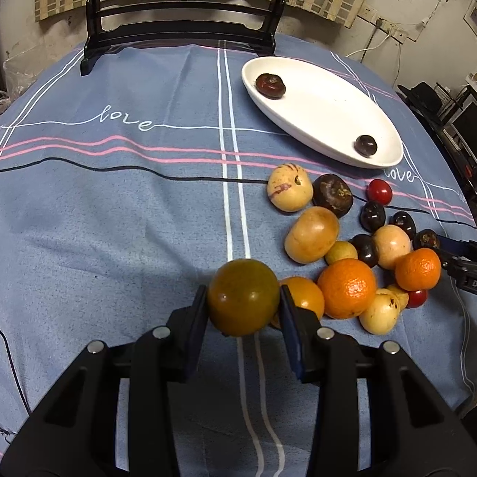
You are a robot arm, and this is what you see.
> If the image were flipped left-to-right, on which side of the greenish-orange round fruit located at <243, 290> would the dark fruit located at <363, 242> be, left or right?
left
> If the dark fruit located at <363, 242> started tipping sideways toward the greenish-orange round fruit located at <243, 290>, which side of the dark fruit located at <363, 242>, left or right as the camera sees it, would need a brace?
left
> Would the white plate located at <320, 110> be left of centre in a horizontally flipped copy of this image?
yes
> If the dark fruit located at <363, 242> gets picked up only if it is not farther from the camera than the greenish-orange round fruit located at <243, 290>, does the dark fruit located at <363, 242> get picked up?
no
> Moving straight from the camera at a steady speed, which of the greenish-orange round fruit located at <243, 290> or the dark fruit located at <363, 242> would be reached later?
the dark fruit
